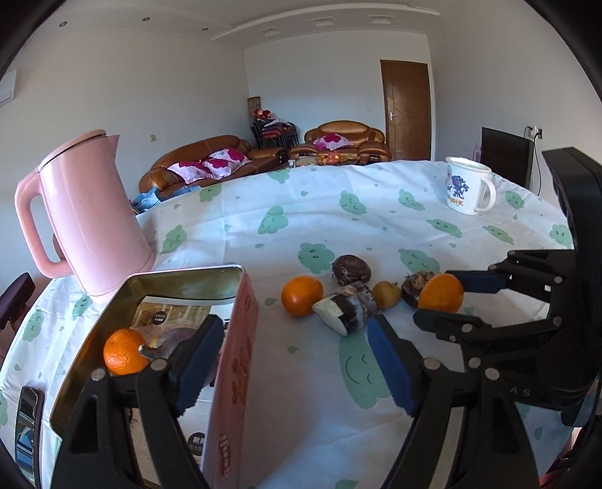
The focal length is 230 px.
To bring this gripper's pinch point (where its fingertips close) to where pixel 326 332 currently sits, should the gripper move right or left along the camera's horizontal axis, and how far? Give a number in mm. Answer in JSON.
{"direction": "right", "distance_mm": 27}

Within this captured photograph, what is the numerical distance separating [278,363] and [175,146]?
319.7 cm

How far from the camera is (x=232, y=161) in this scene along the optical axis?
2.65 m

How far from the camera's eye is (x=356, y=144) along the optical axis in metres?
3.18

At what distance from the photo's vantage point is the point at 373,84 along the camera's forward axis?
9.996 feet

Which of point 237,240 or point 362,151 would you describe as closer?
point 237,240

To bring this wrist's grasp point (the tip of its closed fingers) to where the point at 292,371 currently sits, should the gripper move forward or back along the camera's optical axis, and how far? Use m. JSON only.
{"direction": "forward", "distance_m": 0.029}

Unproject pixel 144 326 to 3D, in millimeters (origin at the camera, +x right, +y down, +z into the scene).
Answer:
(-163, 75, 203)

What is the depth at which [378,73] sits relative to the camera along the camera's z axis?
2.89 metres

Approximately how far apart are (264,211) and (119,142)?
8.415 feet

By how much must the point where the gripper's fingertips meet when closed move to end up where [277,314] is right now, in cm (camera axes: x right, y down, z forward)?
(-1.6, 1.9, 8.0)

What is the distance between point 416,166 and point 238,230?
0.40 meters

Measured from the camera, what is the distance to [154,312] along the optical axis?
0.718 feet

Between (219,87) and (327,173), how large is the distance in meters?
3.97

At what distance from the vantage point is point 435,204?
15.34 inches

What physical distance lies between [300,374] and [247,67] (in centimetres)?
516.9

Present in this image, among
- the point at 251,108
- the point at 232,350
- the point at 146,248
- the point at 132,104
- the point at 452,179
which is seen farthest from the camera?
the point at 251,108

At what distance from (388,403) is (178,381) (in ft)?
0.44

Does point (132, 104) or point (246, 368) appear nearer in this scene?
point (246, 368)

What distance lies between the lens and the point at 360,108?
11.060 ft

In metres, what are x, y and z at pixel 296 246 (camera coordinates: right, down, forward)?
(0.002, -0.015, 0.308)

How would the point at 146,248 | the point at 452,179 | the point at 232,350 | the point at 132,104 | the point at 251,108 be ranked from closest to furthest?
the point at 232,350 < the point at 146,248 < the point at 452,179 < the point at 132,104 < the point at 251,108

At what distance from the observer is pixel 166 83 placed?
6.645 feet

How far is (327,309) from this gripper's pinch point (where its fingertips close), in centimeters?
4.8

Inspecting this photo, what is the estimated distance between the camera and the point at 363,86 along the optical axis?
3.12 metres

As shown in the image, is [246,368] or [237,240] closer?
[246,368]

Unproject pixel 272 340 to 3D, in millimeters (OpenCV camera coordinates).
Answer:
(-18, 71, 186)
